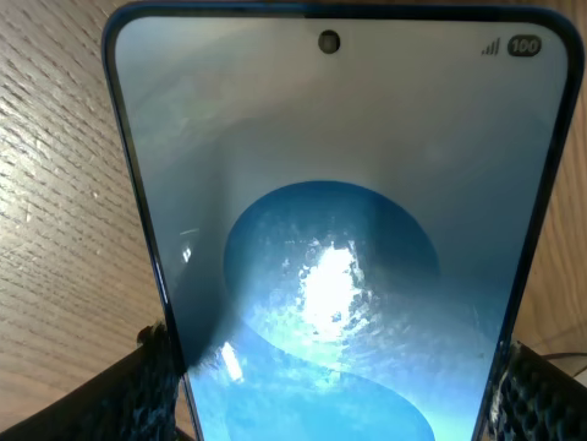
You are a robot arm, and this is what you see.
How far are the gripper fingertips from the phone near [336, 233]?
3.6 cm
